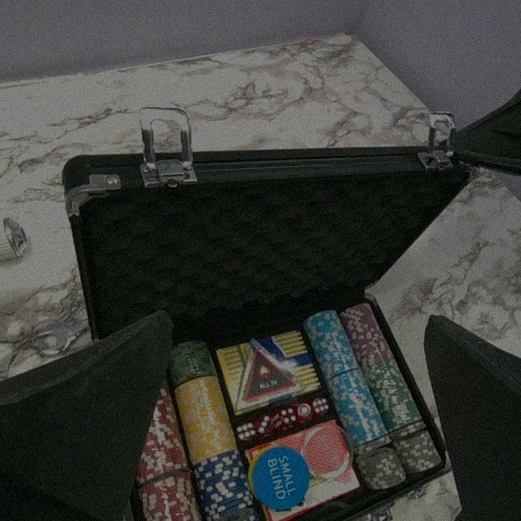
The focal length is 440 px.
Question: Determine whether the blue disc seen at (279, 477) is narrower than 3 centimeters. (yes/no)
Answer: no

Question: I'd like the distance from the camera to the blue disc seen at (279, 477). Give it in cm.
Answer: 37.0

